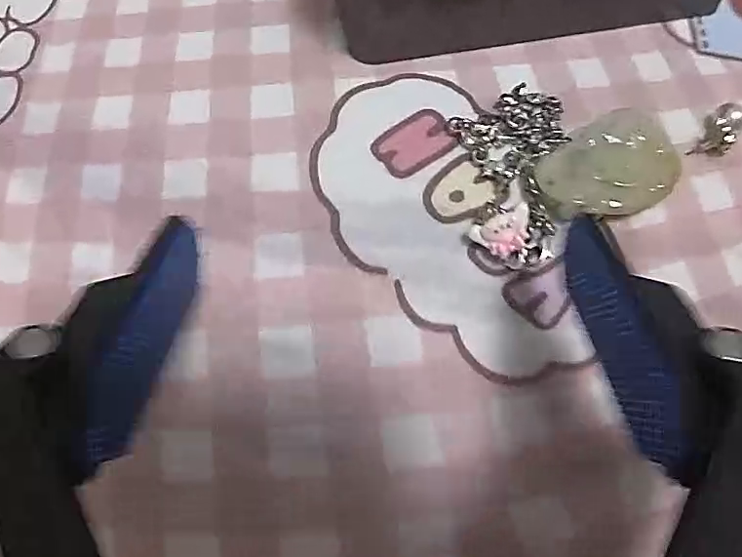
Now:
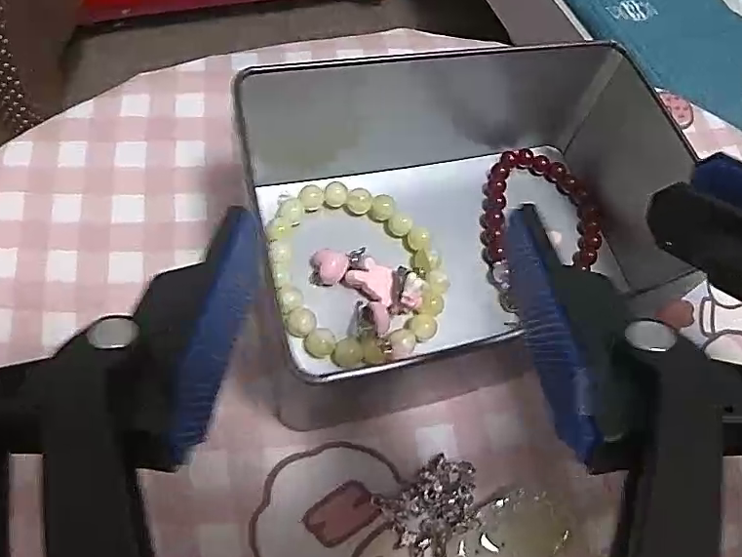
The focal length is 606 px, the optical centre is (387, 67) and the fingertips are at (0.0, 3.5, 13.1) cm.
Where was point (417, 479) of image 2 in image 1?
[499, 109]
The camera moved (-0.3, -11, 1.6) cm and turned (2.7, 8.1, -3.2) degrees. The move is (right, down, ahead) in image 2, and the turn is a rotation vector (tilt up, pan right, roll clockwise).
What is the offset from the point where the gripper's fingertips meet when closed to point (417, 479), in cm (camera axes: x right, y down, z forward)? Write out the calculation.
Match in image 1: (499, 109)
Lens distortion: too large to triangulate
Depth by eye ≈ 16.1 cm
Right of the camera ≈ 1.0 cm
Down from the camera ≈ 13.2 cm
From the fingertips = (right, down, depth) − fingertips = (1.0, 13.2, 16.1) − (0.0, 3.5, 13.1) = (1.0, 9.7, 3.0) cm
Between the fingers? no
